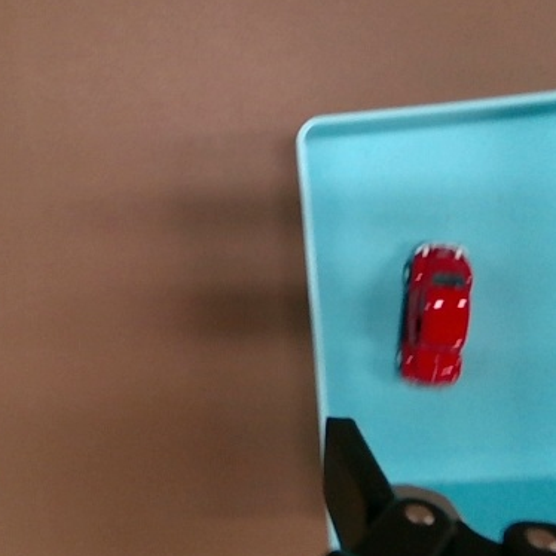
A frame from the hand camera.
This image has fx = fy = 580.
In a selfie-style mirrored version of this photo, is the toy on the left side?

yes

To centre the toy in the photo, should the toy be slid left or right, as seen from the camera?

left

